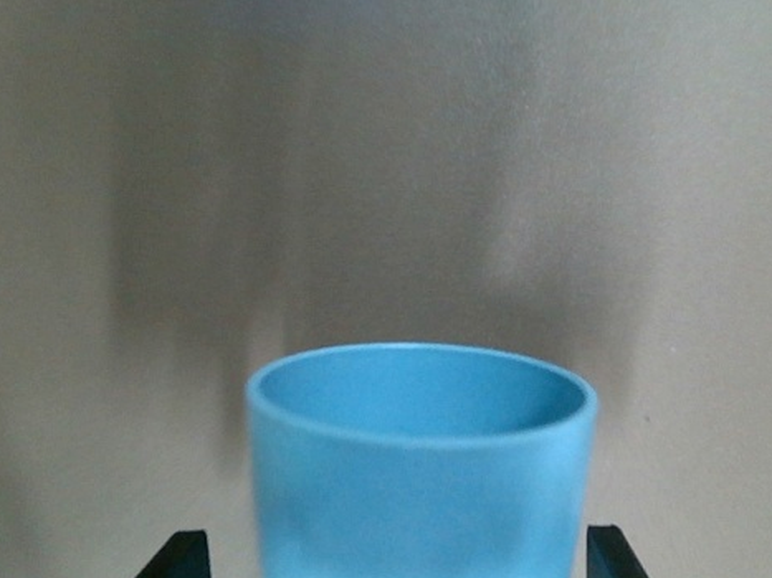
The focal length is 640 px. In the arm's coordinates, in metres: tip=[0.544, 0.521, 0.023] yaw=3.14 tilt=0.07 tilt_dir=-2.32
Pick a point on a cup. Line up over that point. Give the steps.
Cup: pixel (422, 468)
Where the gripper would land: (400, 539)
Offset right in the picture ≈ 0.005 m
Offset up in the picture ≈ 0.033 m
Picture right, in the arm's axes = (cos(yaw), sin(yaw)) = (cos(3.14), sin(3.14)) = (-1.000, 0.002)
Picture up, in the arm's axes = (-sin(yaw), cos(yaw)) = (-0.002, -1.000)
Move = offset right × picture right + offset up × picture up = 0.005 × (-1.000, 0.002) + 0.033 × (-0.002, -1.000) = (-0.005, -0.033) m
Goal = tip + move = (0.544, 0.521) + (-0.005, -0.033) = (0.539, 0.488) m
Length of the move = √((-0.005)² + (-0.033)²) = 0.033 m
Lined up before moving (within 0.02 m)? 0.033 ≥ 0.02, so no
